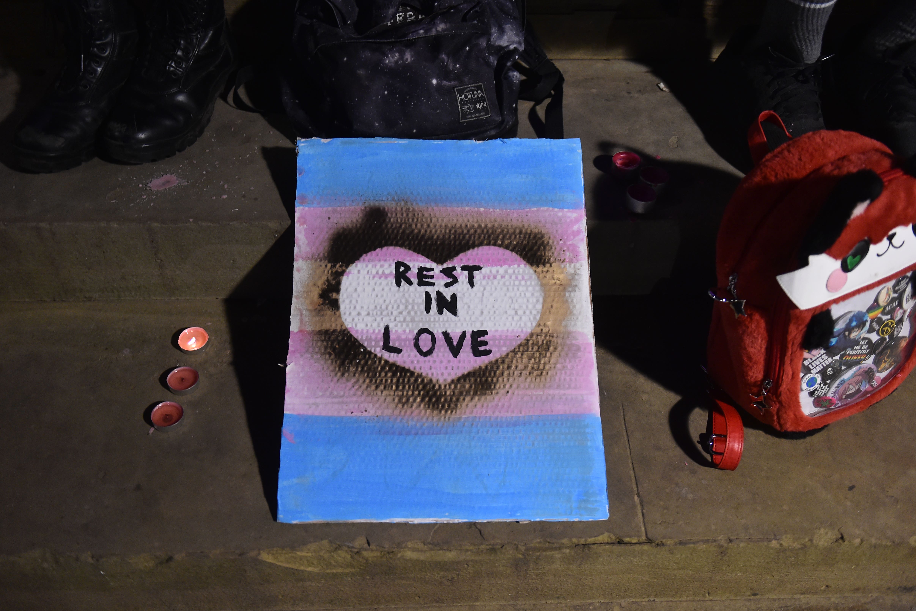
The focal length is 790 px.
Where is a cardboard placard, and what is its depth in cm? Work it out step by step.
Position in the image: (440, 336)
Endpoints: (437, 141), (442, 520)
Size in the image = sqrt((442 - 437)**2 + (520 - 141)**2) = 379 px
Real size ~ 51.0 cm
Distance from the camera = focal length * real size / size in the image = 790 * 51.0 / 379 = 106.3 cm
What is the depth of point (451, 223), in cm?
110.1
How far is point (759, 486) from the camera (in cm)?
103.4
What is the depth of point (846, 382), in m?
1.011
